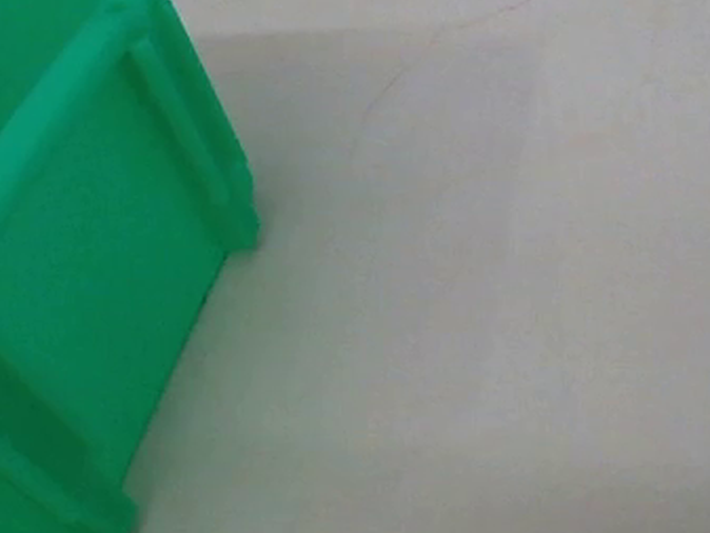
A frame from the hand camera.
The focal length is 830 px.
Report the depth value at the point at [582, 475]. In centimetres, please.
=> 16.9 cm
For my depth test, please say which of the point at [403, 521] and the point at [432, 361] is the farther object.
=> The point at [432, 361]
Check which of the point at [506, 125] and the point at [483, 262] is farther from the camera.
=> The point at [506, 125]
